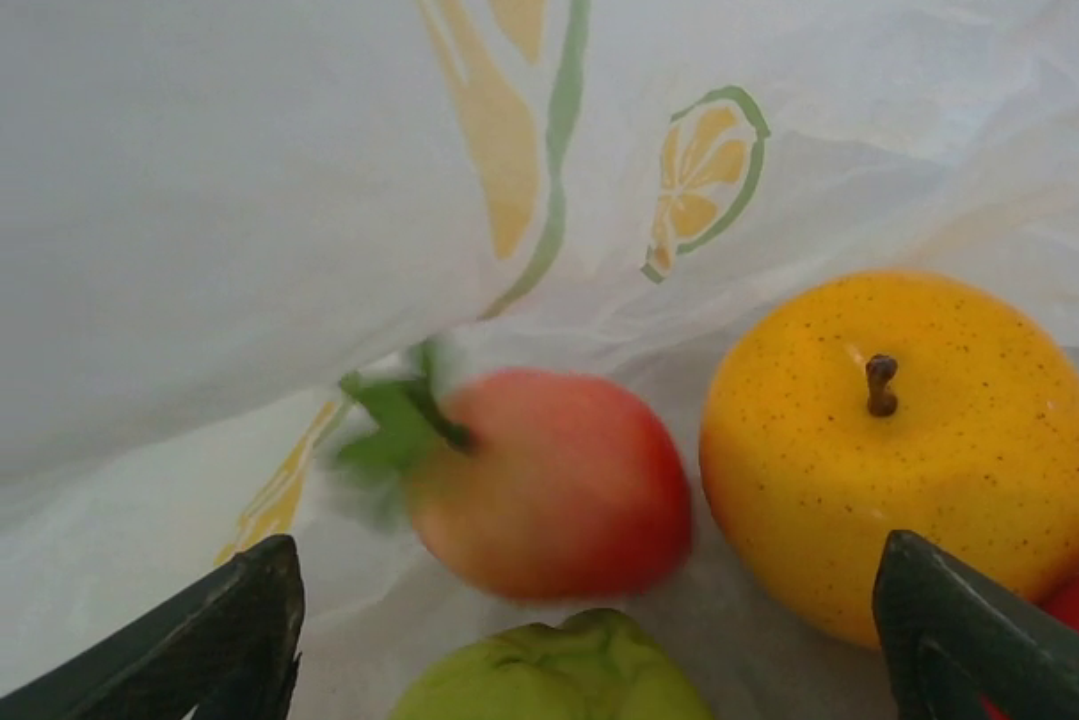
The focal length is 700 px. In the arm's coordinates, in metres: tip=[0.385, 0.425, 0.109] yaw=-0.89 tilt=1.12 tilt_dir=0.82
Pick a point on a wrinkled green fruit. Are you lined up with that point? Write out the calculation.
Wrinkled green fruit: pixel (591, 680)
Going straight down, the gripper lands at: (676, 662)
Gap right in the picture ~ -0.016 m
Gap up in the picture ~ -0.005 m
Picture right, in the arm's axes = (cos(yaw), sin(yaw)) = (cos(-0.89), sin(-0.89)) = (0.629, -0.777)
Picture up, in the arm's axes = (-sin(yaw), cos(yaw)) = (0.777, 0.629)
Move = gap right * picture right + gap up * picture up = -0.016 * (0.629, -0.777) + (-0.005) * (0.777, 0.629) = (-0.014, 0.009) m
Goal = tip + move = (0.385, 0.425) + (-0.014, 0.009) = (0.371, 0.434) m
Distance to move = sqrt((-0.014)**2 + 0.009**2) = 0.017 m
Lined up (within 0.02 m)? 0.017 < 0.02, so yes
